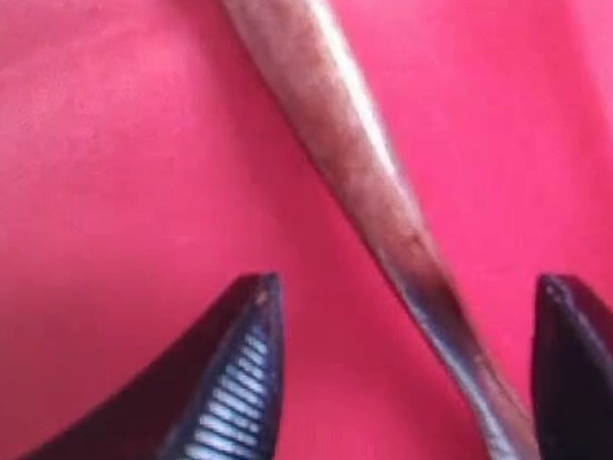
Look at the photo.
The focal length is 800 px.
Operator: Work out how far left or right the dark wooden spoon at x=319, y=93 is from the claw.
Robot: 0.015 metres to the left
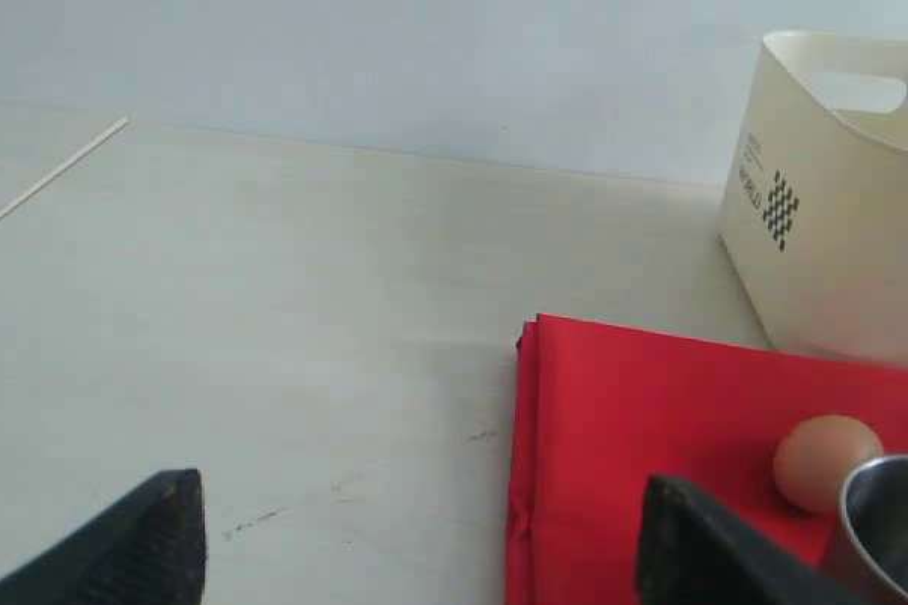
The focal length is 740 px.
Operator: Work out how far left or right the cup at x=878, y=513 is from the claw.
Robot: 0.155 metres to the right
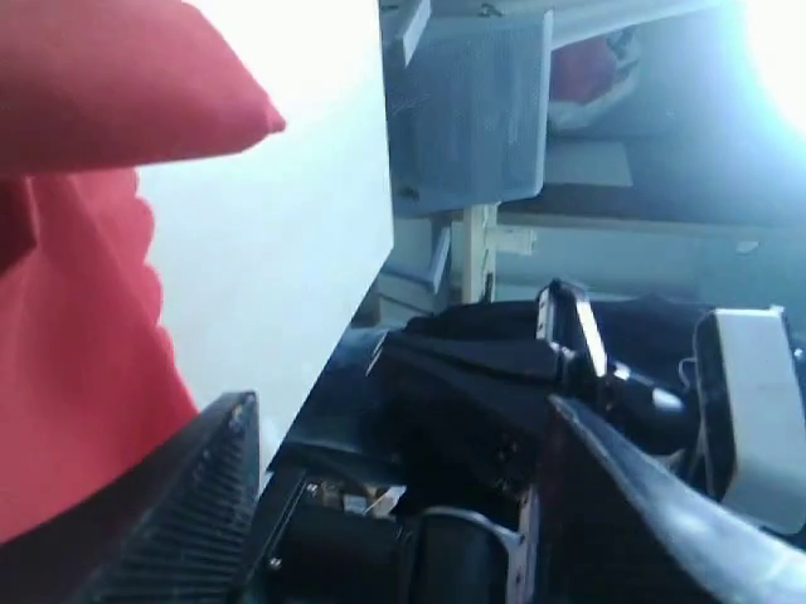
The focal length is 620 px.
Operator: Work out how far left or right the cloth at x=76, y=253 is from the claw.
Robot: 0.135 metres to the left
